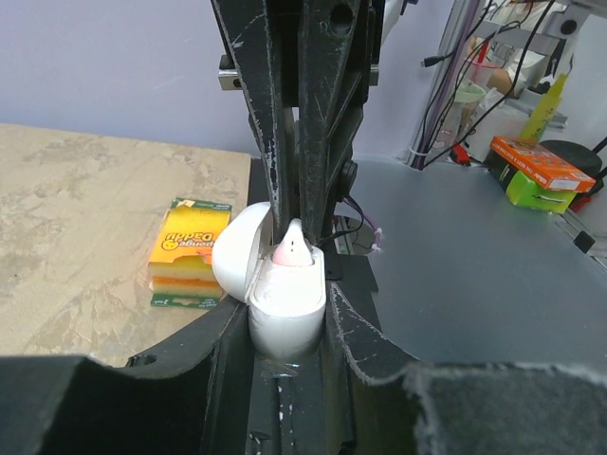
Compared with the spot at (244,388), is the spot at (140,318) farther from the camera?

yes

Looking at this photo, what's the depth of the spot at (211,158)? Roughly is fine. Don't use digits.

twenty-six inches

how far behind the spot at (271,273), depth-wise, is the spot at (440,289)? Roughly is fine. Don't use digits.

fourteen inches

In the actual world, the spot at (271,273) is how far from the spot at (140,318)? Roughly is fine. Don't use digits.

twelve inches

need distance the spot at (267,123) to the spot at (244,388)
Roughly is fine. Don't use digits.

three inches

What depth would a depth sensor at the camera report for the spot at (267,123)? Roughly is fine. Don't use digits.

five inches

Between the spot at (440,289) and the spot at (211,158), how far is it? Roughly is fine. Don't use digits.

seventeen inches

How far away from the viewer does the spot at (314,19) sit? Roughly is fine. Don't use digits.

five inches

